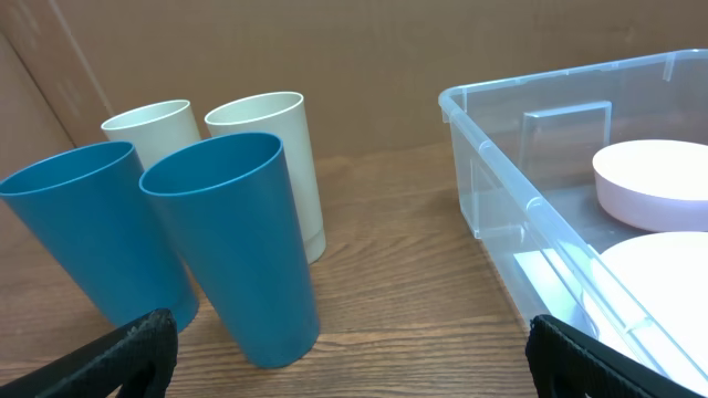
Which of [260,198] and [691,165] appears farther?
[691,165]

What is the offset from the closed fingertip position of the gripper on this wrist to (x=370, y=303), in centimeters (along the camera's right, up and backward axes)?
(1.4, -5.9, -22.7)

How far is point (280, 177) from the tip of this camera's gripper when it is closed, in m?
0.139

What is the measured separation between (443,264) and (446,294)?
0.039 metres

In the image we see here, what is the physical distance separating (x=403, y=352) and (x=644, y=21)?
1.902 ft

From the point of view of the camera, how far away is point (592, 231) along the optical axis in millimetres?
352

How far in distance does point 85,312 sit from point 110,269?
160mm

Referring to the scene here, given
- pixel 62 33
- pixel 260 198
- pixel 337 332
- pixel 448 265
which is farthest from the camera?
pixel 62 33

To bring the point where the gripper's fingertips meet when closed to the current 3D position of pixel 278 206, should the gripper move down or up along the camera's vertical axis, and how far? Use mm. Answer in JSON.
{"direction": "up", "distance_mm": 30}

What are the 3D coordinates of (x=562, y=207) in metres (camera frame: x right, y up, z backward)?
(0.227, -0.007, -0.391)

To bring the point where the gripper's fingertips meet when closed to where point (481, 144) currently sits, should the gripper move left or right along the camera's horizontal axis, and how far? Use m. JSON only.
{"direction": "right", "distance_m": 0.091}

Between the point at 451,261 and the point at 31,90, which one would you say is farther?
the point at 31,90

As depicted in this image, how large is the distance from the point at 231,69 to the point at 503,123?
41.3 cm

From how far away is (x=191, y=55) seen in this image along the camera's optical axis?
1.814ft

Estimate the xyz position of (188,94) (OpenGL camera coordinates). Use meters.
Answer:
(-0.272, 0.173, -0.584)

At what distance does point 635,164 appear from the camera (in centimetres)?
35.4

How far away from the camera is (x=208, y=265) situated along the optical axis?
0.219 metres

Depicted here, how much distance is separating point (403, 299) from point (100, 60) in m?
0.594

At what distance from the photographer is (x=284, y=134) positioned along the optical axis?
0.303 meters

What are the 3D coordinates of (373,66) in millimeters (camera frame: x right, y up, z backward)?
(28, 206, -552)

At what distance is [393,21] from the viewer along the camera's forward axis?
518 millimetres

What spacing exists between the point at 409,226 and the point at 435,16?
0.315 meters

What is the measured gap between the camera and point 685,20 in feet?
1.663

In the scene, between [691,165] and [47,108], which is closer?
[691,165]

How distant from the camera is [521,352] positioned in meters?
0.258

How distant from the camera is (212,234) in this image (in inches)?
8.05

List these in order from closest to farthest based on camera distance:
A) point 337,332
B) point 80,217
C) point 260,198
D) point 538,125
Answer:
point 260,198 < point 80,217 < point 337,332 < point 538,125
